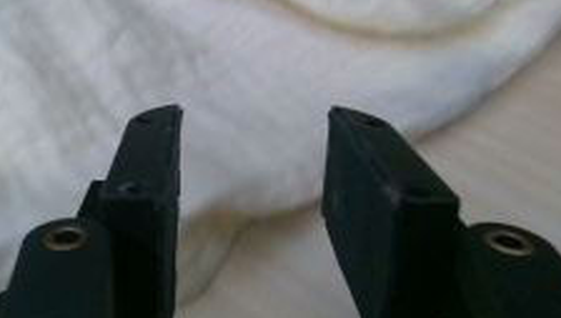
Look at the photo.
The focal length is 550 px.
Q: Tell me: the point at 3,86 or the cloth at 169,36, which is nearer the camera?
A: the point at 3,86
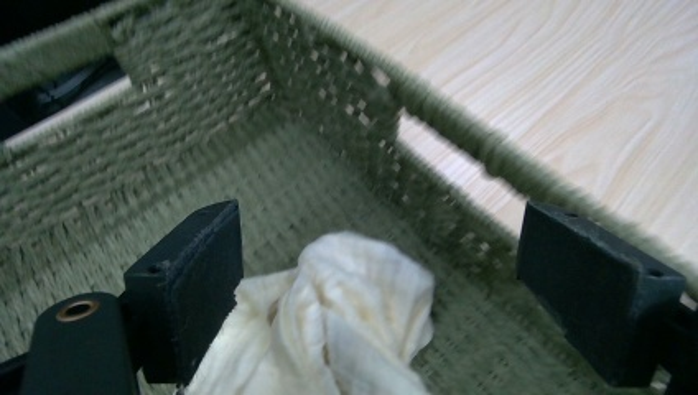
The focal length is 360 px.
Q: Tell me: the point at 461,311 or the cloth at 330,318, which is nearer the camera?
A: the cloth at 330,318
